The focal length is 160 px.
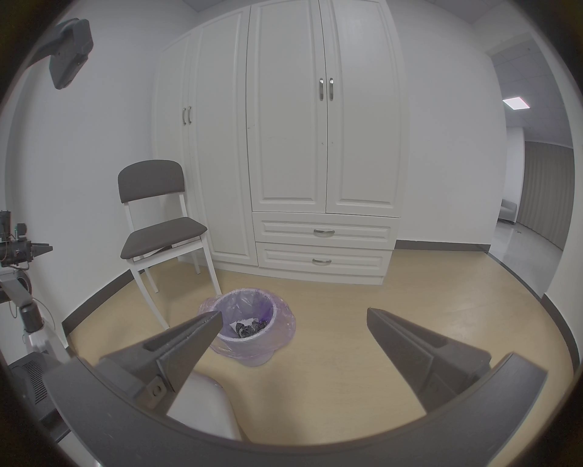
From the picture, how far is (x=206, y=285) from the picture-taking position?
0.93 meters

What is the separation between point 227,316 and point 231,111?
95.9 centimetres

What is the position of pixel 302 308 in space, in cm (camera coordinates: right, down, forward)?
(6.0, 38.9, 77.6)

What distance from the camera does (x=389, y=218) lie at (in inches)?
28.42

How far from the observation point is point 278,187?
783 mm

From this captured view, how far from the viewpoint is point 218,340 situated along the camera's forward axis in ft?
1.24

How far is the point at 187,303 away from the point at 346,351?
87.2cm

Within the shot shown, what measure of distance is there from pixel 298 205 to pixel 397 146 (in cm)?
56.4

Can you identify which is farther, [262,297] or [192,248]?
[192,248]

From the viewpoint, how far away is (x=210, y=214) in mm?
924

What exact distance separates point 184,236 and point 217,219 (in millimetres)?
361

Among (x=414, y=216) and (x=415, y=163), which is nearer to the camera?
(x=415, y=163)

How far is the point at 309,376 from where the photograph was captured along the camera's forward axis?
448mm

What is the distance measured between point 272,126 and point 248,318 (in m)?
0.86

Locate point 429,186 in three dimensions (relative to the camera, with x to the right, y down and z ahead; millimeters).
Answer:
(1188, -406, 1053)

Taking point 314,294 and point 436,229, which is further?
point 436,229

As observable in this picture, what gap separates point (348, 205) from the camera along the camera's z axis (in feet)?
2.44

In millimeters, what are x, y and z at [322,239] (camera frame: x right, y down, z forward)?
(168, 28, 835)

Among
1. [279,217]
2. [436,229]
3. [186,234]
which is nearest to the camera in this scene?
[186,234]

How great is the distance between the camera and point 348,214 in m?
0.76

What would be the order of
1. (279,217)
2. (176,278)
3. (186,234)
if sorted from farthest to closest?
(176,278)
(279,217)
(186,234)

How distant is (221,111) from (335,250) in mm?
988

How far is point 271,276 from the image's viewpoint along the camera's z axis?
1021 millimetres
